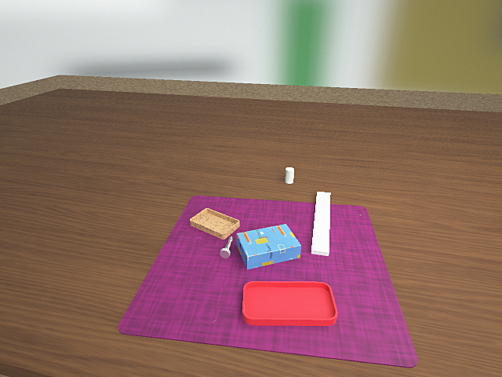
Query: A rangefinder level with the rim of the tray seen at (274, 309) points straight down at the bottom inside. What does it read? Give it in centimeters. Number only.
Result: 0.8
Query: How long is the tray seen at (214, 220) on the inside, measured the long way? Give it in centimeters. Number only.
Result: 6.8
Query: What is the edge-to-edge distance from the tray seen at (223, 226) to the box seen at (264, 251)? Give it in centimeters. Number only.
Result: 2.5
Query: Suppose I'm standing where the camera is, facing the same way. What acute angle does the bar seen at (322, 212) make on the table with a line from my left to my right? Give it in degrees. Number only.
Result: 77
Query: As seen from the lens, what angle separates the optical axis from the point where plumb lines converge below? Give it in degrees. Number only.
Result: 61
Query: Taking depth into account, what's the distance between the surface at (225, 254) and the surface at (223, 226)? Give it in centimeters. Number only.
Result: 7.4
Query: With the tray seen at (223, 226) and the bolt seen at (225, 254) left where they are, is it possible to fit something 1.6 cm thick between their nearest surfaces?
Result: No
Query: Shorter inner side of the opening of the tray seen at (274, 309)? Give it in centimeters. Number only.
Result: 5.2
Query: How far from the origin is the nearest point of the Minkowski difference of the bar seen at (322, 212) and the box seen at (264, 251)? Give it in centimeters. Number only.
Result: 1.9
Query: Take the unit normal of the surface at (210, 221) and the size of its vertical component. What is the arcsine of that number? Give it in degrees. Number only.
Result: 90
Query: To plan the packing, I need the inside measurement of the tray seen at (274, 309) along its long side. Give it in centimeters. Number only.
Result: 10.3
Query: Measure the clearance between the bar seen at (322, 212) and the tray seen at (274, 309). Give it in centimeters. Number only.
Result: 6.3
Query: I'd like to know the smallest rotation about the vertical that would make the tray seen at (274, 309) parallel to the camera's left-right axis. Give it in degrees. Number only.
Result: 1
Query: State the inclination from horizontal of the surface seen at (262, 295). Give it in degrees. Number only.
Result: 0
